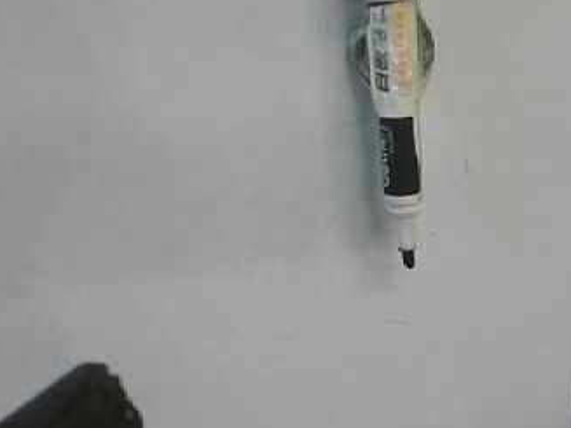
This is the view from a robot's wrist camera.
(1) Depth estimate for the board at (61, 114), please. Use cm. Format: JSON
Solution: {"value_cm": 31.3}
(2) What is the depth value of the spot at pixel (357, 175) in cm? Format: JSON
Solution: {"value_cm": 31.7}
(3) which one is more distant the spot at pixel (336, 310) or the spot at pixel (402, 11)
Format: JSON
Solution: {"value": "spot at pixel (336, 310)"}
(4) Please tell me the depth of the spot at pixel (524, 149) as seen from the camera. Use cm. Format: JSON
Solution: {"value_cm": 31.1}
